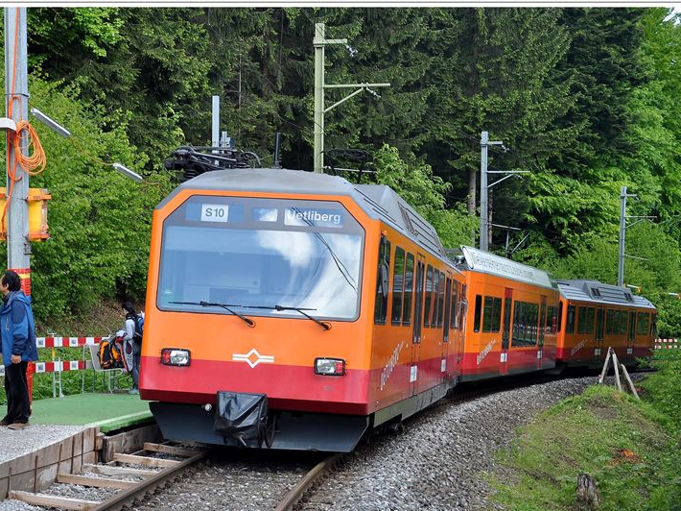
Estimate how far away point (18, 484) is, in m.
9.984
